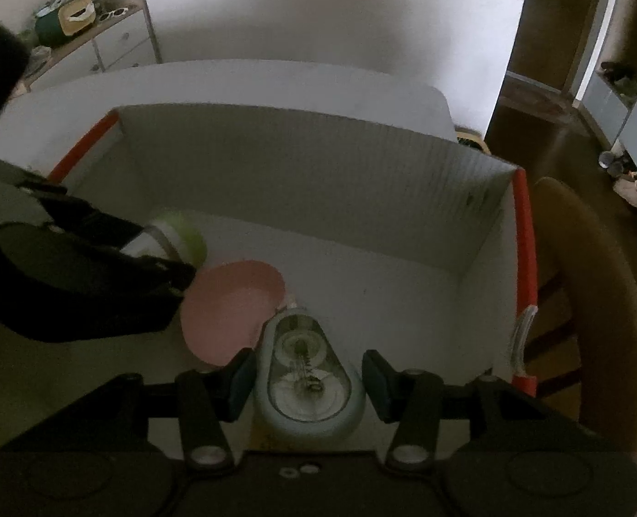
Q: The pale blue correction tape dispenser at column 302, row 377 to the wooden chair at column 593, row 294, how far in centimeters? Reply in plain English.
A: A straight line from the pale blue correction tape dispenser at column 302, row 377 to the wooden chair at column 593, row 294 would be 27.0 centimeters long.
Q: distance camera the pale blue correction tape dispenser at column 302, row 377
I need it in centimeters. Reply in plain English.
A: The camera sees the pale blue correction tape dispenser at column 302, row 377 at a depth of 12.2 centimeters.
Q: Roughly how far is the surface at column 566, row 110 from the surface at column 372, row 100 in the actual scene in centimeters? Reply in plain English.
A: distance from the surface at column 566, row 110 to the surface at column 372, row 100 is roughly 245.2 centimeters
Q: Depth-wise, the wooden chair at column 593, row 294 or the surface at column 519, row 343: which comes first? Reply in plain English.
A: Between the wooden chair at column 593, row 294 and the surface at column 519, row 343, the one more in the foreground is the surface at column 519, row 343.
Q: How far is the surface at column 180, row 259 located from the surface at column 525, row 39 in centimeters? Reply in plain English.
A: Measured point to point, the surface at column 180, row 259 and the surface at column 525, row 39 are 274.2 centimeters apart.
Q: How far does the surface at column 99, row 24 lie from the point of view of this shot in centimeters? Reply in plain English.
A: The depth of the surface at column 99, row 24 is 76.1 centimeters.
